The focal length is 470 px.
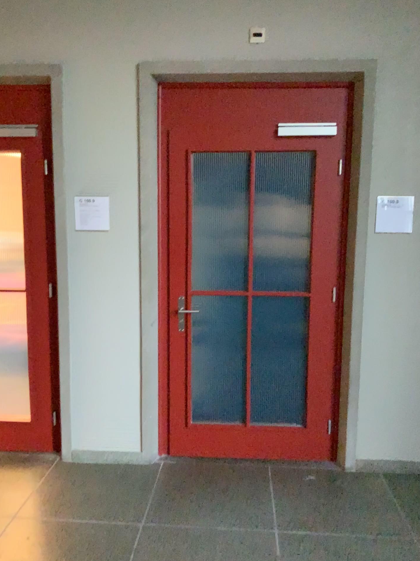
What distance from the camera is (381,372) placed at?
115 inches

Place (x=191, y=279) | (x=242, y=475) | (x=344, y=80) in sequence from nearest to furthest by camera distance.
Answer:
1. (x=344, y=80)
2. (x=242, y=475)
3. (x=191, y=279)

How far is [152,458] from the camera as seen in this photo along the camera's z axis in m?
3.05

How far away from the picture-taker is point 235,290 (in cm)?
301

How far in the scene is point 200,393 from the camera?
309cm

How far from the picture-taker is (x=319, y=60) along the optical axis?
8.86 ft

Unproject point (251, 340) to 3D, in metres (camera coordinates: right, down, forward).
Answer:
(0.26, 0.38, 3.00)

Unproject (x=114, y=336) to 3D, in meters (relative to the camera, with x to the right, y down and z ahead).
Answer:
(-0.61, 0.36, 2.98)

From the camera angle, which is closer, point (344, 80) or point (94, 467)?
point (344, 80)

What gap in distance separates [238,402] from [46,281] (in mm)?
1476

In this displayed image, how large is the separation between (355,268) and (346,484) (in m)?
1.30

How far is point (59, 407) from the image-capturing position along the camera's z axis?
3.09 metres

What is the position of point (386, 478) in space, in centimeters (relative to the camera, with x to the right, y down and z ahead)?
(108, 121, 290)

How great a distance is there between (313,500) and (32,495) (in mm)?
1595

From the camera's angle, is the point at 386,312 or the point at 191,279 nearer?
the point at 386,312

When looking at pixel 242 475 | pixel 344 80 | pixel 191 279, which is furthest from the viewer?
pixel 191 279

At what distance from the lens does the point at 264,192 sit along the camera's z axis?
115 inches

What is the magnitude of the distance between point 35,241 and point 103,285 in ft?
1.76

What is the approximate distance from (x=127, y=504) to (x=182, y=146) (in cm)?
210

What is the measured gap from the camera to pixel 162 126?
2.87 meters

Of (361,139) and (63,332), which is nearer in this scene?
(361,139)

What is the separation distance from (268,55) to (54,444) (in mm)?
2801

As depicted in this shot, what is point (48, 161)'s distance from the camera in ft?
9.66
